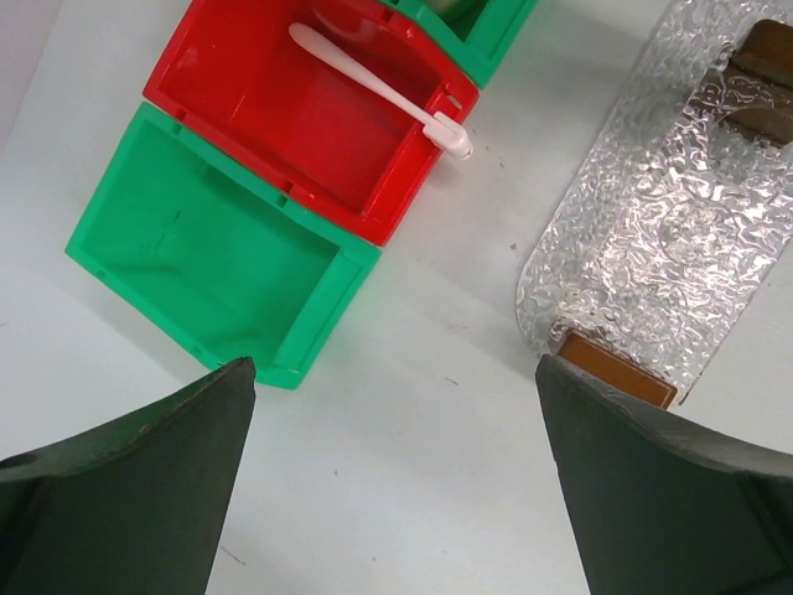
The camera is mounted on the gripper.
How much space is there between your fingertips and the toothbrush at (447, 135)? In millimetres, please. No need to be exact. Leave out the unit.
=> 182
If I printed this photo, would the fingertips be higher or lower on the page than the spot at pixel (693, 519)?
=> higher
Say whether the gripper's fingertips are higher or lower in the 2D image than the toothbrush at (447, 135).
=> lower
